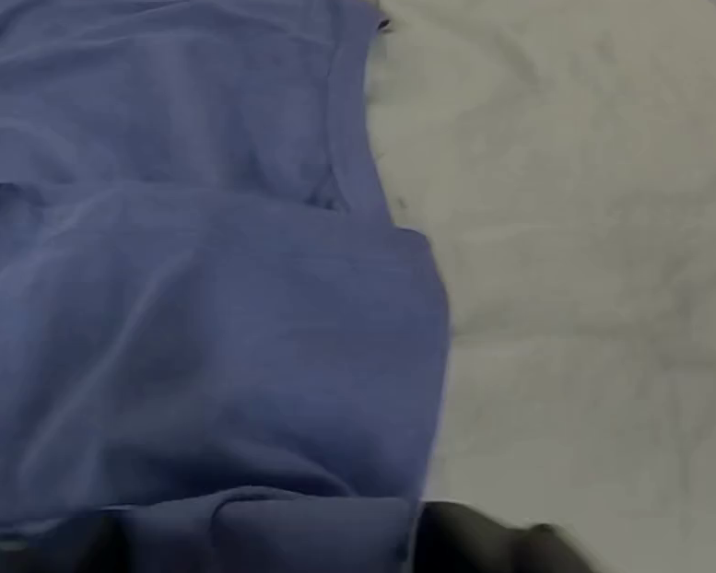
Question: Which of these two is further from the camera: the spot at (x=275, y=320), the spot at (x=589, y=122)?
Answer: spot at (x=589, y=122)

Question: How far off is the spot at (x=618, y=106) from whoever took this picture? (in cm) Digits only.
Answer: 25

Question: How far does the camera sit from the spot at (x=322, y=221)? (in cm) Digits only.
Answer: 22

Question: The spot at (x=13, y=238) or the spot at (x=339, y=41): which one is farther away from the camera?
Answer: spot at (x=339, y=41)

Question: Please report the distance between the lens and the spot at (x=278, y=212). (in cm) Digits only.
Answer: 22

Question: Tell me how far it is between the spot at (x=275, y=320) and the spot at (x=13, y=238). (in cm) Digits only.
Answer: 14

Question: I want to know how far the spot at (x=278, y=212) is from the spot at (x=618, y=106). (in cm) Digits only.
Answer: 19

